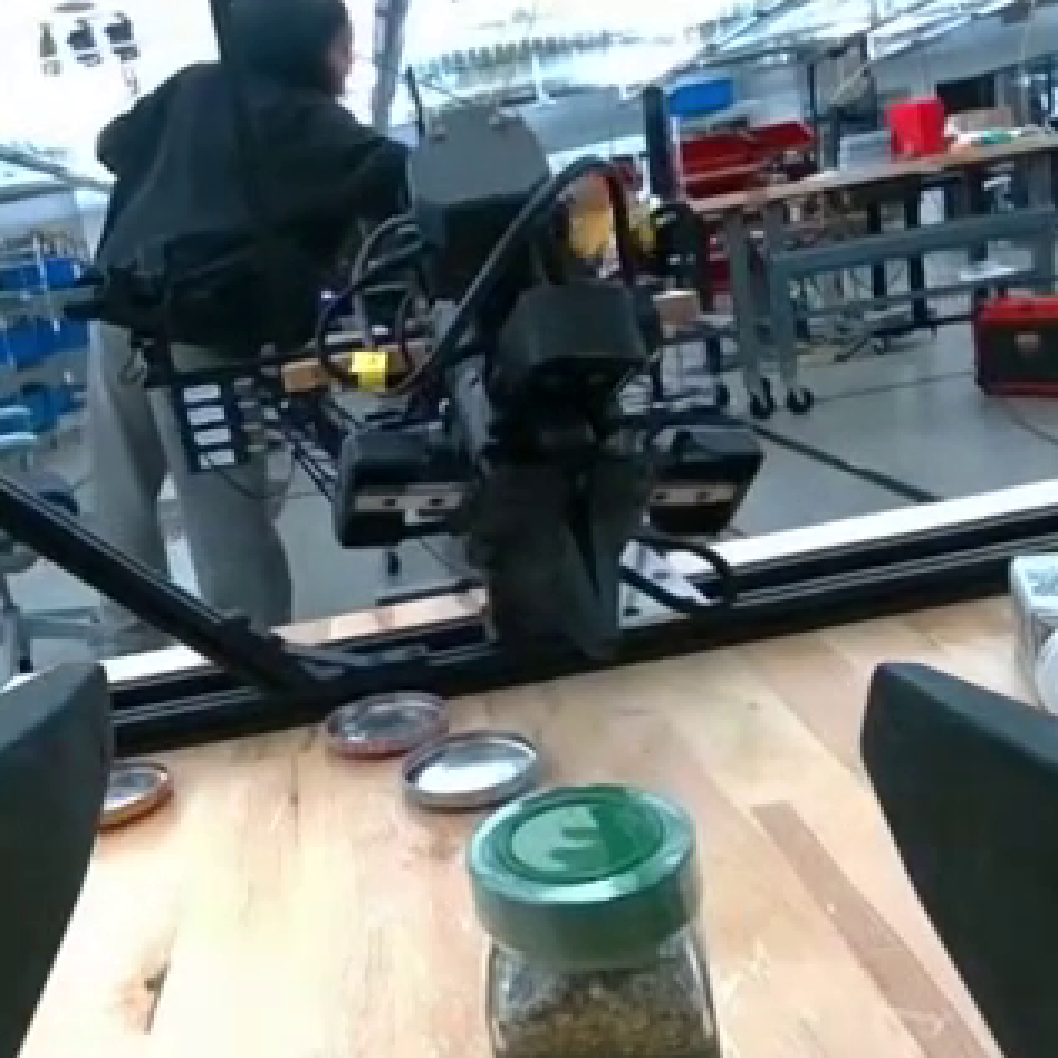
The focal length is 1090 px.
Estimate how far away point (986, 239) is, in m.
4.237
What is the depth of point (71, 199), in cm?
456.7
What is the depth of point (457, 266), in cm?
45.0
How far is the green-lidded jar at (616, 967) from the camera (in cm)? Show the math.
Real span ≈ 3.9 cm
Edge pixels: (490, 983), (700, 957)
Span in pixels = √((700 − 490)² + (983 − 957)²) = 212 px
Depth = focal length × real span / span in pixels = 1090 × 3.9 / 212 = 20.1 cm
